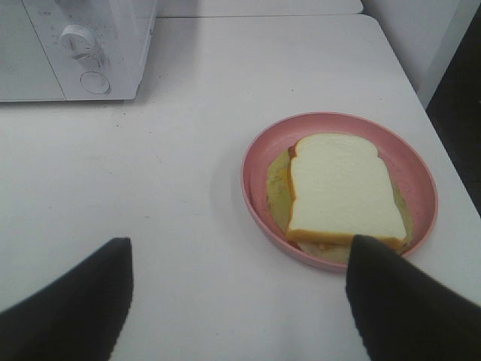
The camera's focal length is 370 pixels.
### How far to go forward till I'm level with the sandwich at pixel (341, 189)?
around 23.6 cm

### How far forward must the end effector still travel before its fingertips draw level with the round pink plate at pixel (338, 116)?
around 35.7 cm

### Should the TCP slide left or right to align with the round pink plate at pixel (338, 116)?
right

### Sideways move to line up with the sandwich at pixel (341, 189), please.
10.5 cm right

